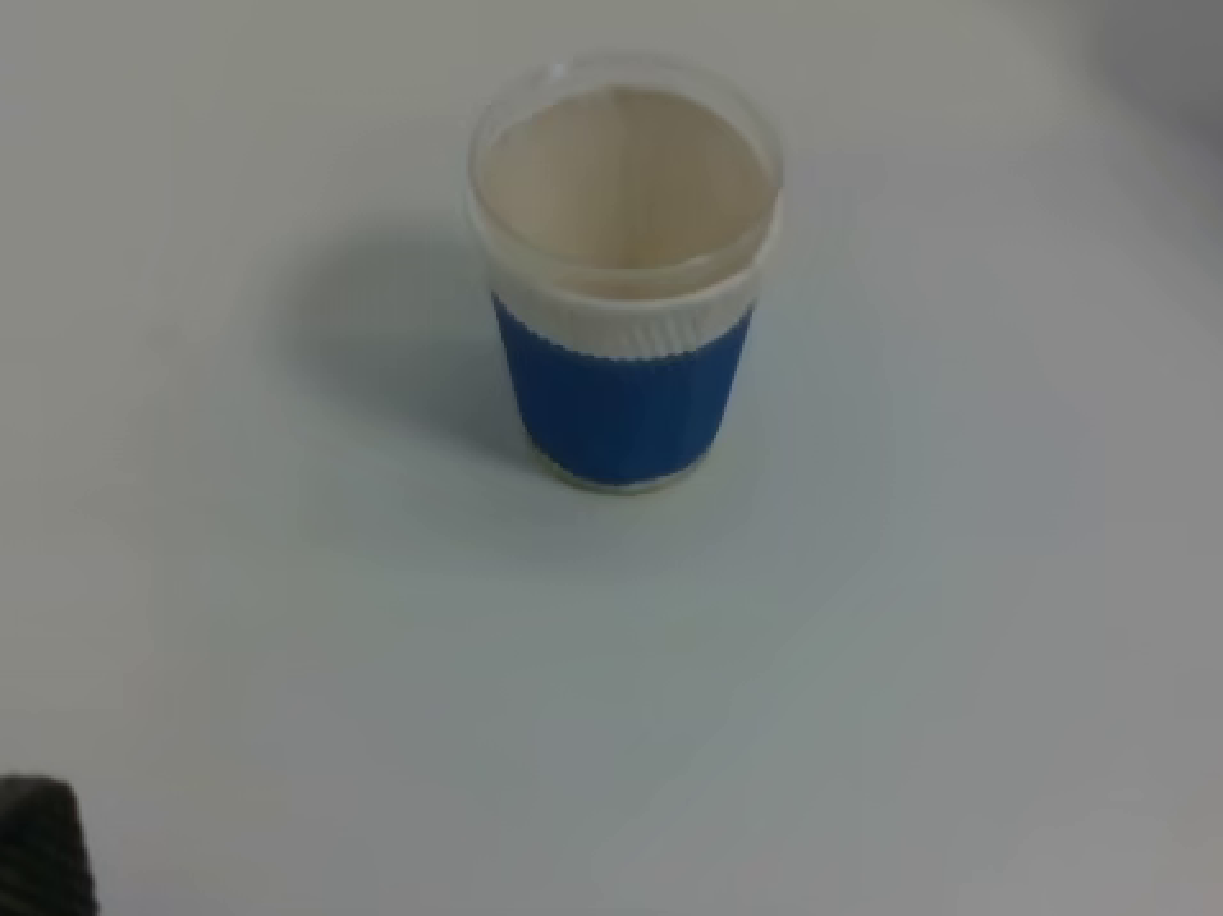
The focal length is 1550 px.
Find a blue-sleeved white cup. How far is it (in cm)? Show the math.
Location: (628, 175)
Endpoints: (625, 57), (625, 489)
Size in the image = 489 - 57 = 432 px
Physical size: about 11.2 cm
Distance from the camera = focal length * physical size / size in the image = 1550 * 11.2 / 432 = 40.2 cm
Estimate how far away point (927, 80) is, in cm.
53.6
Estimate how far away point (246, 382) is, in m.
0.45
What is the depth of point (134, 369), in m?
0.45
